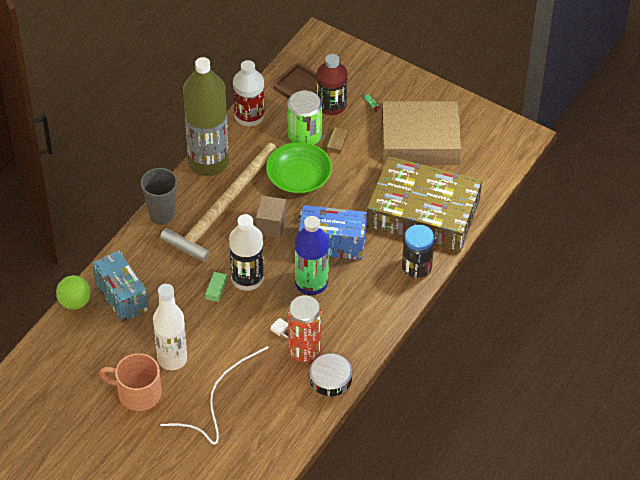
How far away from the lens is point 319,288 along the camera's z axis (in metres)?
4.024

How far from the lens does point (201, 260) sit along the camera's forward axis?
407.2 centimetres

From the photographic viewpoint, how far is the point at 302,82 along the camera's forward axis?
4.390 meters

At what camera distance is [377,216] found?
4103 millimetres

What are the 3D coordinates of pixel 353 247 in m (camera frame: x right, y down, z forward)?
(0.069, 0.016, 4.061)

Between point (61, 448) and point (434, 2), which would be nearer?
point (61, 448)

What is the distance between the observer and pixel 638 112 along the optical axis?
215.20 inches

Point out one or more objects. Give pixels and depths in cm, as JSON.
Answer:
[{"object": "jar", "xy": [418, 251], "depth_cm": 399.1}, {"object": "can", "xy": [305, 117], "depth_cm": 419.5}]

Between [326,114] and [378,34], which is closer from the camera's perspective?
[326,114]

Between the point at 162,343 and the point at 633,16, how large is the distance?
7.764 ft

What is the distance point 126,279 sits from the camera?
13.015 feet

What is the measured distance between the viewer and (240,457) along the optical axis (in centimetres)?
379.8

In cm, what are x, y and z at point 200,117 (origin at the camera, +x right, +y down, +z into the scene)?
(-24.8, -25.5, 407.6)

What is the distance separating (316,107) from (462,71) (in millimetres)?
1428

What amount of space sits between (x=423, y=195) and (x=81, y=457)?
909mm

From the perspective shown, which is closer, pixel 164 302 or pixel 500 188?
pixel 164 302

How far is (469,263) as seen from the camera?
16.869ft

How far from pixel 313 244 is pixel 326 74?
498mm
